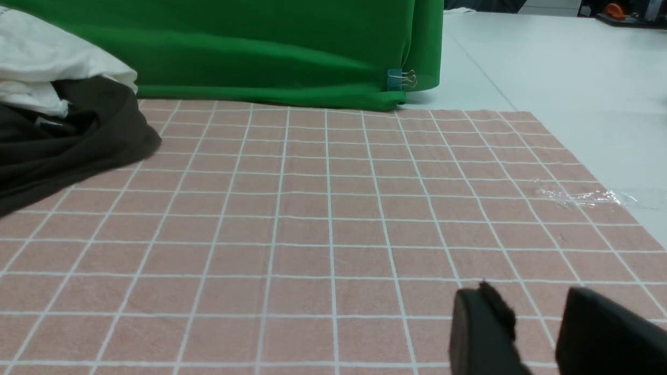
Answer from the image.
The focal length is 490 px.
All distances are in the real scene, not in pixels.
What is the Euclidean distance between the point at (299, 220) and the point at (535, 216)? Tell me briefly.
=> ~22.4 cm
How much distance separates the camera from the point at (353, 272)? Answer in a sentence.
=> I'd estimate 38.7 cm.
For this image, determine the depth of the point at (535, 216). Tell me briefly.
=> Somewhere near 46.2 cm.
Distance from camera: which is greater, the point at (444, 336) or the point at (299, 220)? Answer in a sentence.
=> The point at (299, 220) is more distant.
